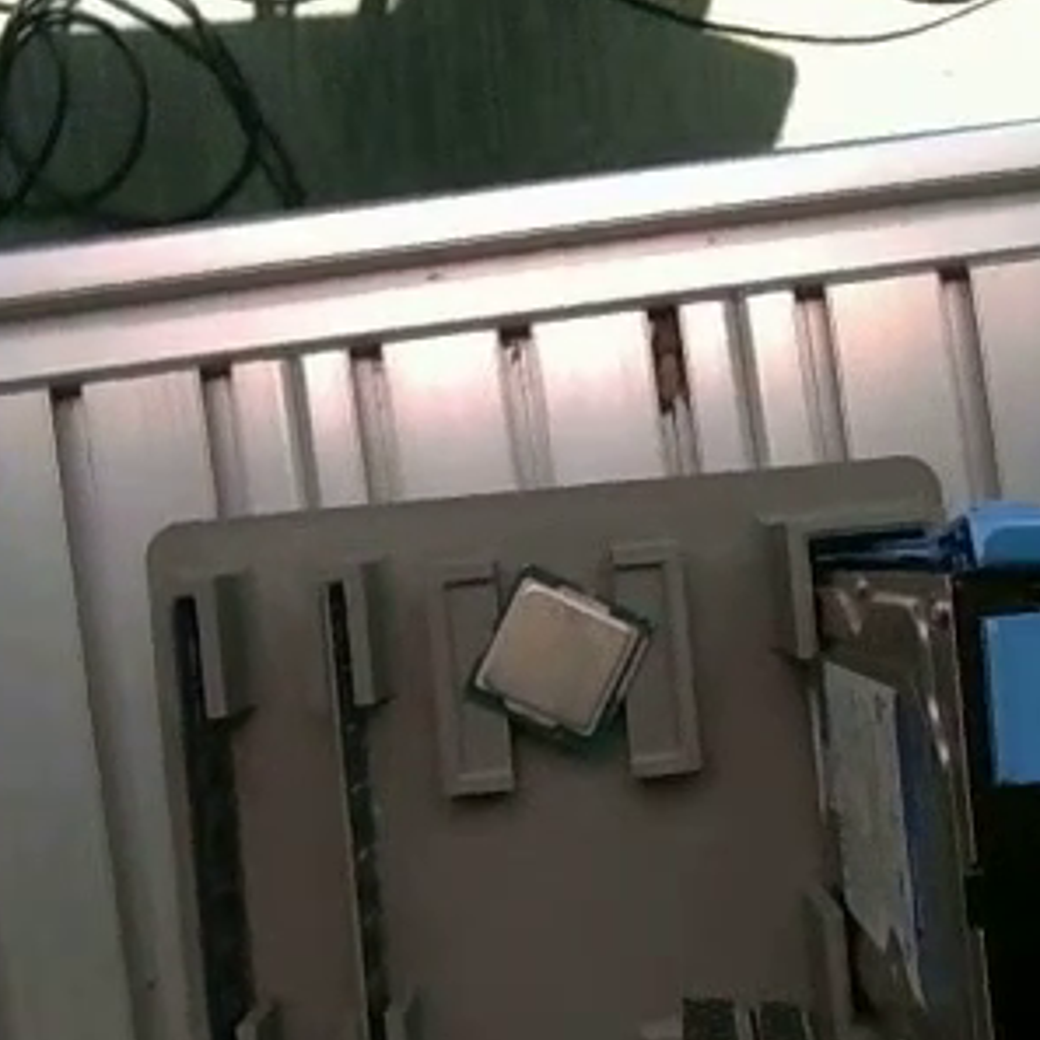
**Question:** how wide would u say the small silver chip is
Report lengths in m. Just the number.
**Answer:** 0.035

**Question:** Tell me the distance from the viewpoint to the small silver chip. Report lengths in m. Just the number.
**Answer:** 0.350

